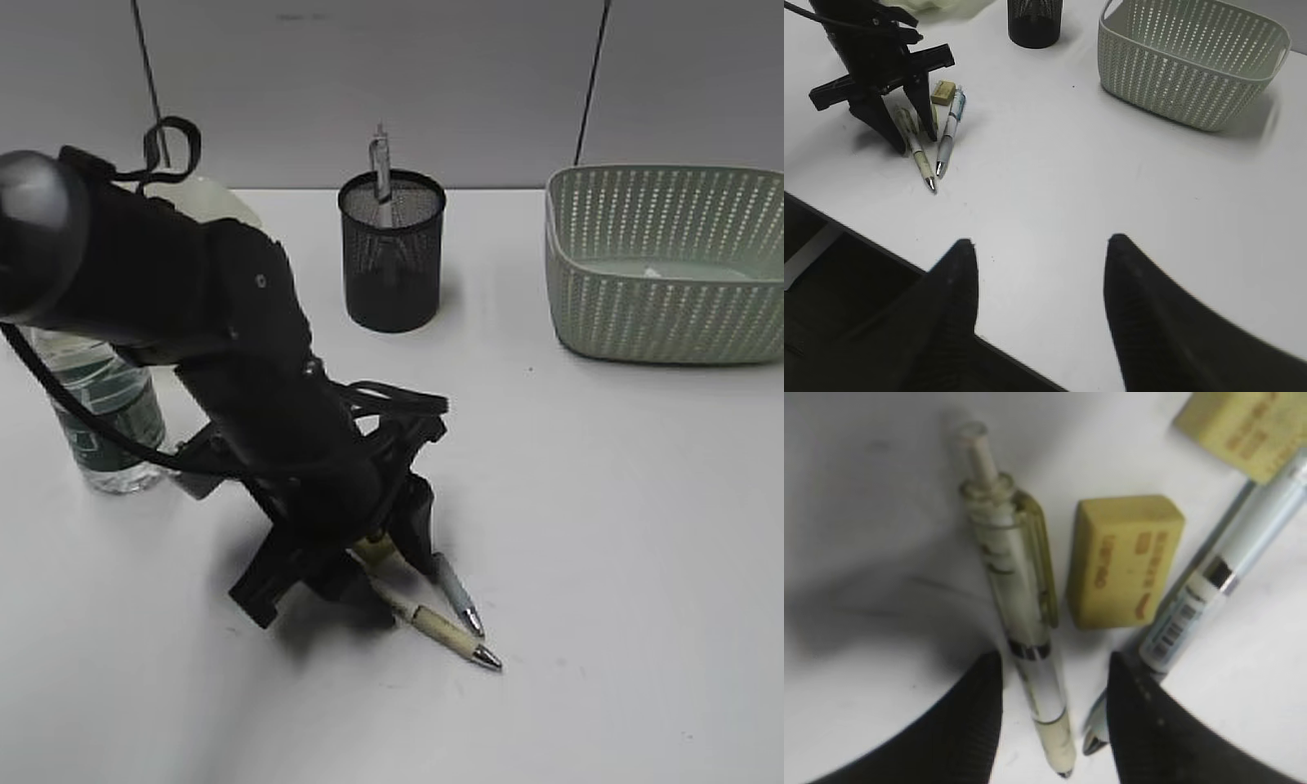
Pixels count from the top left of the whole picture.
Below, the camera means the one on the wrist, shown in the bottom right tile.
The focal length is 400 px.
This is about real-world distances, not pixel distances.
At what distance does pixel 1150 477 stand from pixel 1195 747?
5.5cm

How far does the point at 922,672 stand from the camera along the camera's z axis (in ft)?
0.381

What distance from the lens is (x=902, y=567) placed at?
91mm

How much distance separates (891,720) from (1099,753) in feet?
0.287

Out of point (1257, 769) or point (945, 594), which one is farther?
point (945, 594)

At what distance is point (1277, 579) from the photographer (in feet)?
0.390

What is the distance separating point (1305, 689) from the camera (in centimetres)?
16.7

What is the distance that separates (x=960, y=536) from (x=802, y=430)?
0.112 ft

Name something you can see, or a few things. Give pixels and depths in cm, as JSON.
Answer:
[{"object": "pen", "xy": [1018, 628], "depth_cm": 9.9}, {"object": "eraser", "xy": [1123, 559], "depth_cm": 8.7}]

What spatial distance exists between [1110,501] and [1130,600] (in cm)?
2.4

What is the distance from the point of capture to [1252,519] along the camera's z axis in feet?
0.306

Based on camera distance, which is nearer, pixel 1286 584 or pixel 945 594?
pixel 945 594

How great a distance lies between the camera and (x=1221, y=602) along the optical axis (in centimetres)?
10.6

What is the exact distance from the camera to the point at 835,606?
9.5 cm

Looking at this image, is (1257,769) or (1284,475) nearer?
(1257,769)

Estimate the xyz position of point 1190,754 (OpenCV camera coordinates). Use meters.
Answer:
(0.025, 0.031, 0.069)

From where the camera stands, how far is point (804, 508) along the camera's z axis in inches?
3.08

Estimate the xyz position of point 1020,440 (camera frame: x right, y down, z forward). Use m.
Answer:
(-0.005, -0.025, 0.077)
